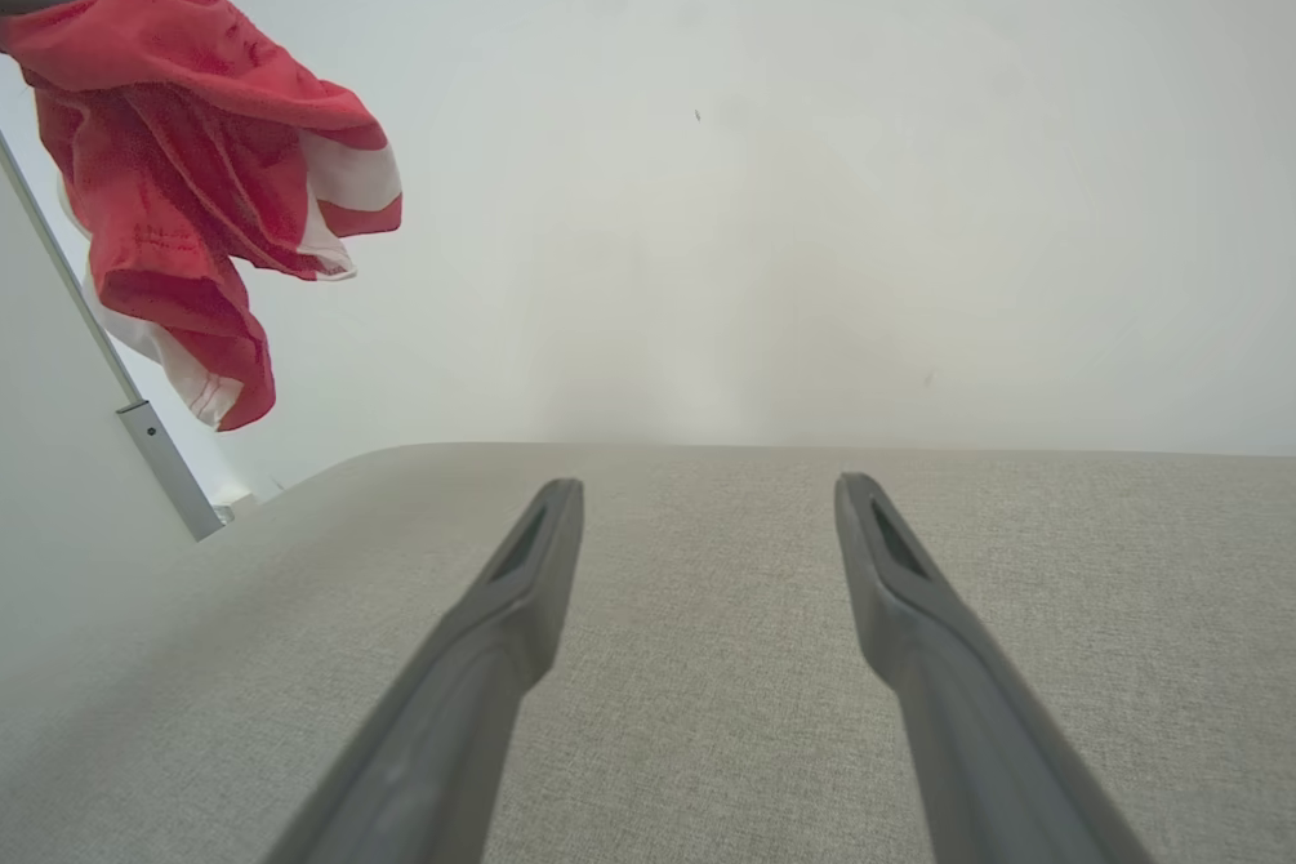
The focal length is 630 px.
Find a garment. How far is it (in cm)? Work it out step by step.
Pixel: (222, 154)
Endpoints: (91, 242), (283, 50)
Size in the image = sqrt((283 - 91)**2 + (242 - 50)**2) = 272 px
True size ~ 11.9 cm
Distance from the camera = focal length * true size / size in the image = 630 * 11.9 / 272 = 27.6 cm
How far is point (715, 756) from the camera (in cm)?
23.8
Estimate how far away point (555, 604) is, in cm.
9.2
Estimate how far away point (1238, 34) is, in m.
0.394
